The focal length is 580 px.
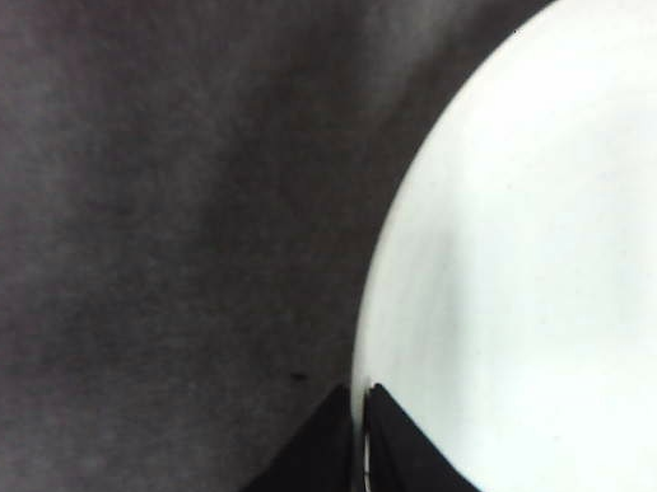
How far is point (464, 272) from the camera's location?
146 millimetres

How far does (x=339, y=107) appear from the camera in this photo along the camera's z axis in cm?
15.1

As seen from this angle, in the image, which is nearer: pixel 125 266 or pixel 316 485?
pixel 316 485

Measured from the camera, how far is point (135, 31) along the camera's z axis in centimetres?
14.5

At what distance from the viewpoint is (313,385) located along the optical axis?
0.149 metres

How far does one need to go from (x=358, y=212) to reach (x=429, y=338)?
3.7 cm

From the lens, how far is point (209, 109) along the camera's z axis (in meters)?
0.147

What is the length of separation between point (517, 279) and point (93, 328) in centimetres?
10.7

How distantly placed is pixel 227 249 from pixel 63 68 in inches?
2.25

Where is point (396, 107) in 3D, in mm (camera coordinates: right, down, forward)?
(18, -36, 152)

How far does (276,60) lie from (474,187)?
59 mm

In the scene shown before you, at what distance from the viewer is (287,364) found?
14.8 cm

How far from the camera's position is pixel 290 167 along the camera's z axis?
14.9cm

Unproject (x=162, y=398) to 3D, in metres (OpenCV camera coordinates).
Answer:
(-0.041, 0.038, 0.144)

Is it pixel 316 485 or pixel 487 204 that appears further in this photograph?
pixel 487 204

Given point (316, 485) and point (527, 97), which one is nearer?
point (316, 485)

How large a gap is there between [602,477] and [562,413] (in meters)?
0.021

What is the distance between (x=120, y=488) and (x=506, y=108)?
132 millimetres

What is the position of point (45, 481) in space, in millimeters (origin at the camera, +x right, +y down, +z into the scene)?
(-67, 56, 141)

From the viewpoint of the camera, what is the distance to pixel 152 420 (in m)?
0.144

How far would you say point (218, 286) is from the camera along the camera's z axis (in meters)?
0.146
